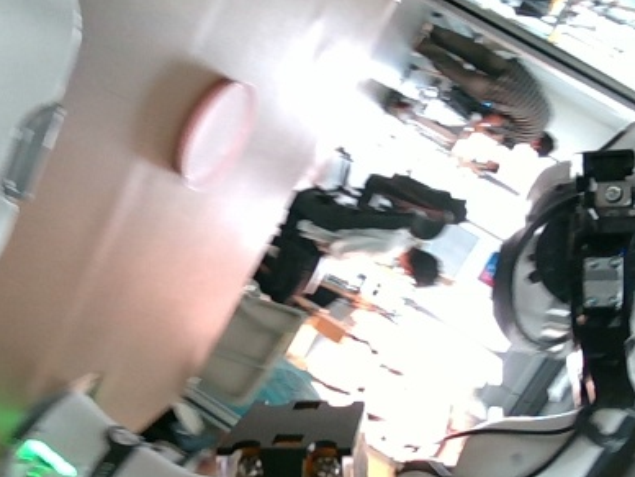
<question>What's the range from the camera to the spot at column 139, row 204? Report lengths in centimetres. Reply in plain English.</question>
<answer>Measured from the camera, the spot at column 139, row 204 is 90.0 cm away.</answer>
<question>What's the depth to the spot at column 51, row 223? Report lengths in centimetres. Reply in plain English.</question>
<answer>The depth of the spot at column 51, row 223 is 73.8 cm.</answer>
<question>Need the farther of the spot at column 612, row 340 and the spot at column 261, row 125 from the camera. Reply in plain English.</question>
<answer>Of the spot at column 612, row 340 and the spot at column 261, row 125, the more remote from the camera is the spot at column 261, row 125.</answer>
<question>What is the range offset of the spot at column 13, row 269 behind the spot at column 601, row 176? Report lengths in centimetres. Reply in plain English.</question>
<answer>From the viewpoint, the spot at column 13, row 269 is farther than the spot at column 601, row 176 by approximately 35.3 cm.</answer>
